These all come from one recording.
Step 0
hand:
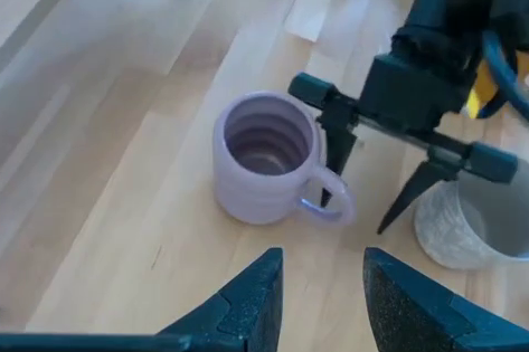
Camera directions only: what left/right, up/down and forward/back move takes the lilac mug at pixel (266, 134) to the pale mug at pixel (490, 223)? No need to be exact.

right 0.24 m, down 0.09 m, forward 0.06 m

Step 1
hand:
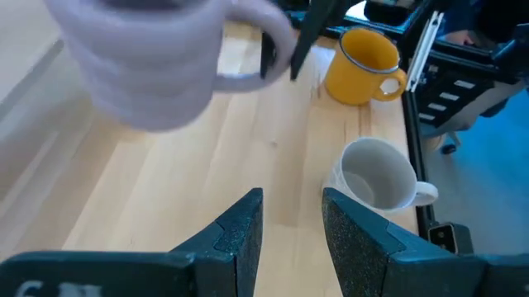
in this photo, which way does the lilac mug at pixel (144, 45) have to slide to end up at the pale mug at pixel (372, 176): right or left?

right

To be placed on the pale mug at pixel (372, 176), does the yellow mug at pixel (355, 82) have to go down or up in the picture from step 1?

down

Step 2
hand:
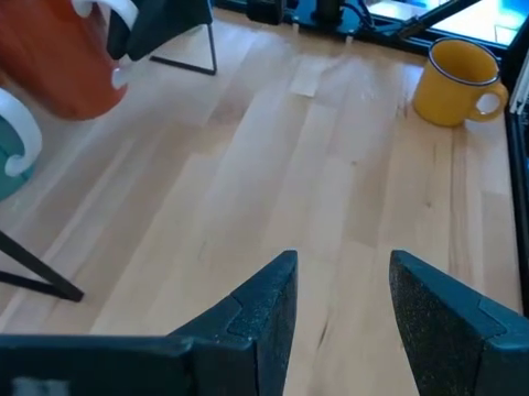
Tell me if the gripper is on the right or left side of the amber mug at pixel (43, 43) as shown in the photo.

right

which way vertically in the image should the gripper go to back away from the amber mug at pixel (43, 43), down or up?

down

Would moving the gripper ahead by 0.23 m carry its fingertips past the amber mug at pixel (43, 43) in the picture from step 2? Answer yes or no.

yes

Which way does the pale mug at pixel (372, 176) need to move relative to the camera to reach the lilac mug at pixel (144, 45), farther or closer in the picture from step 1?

closer

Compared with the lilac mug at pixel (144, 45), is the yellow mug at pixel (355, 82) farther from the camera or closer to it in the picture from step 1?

farther

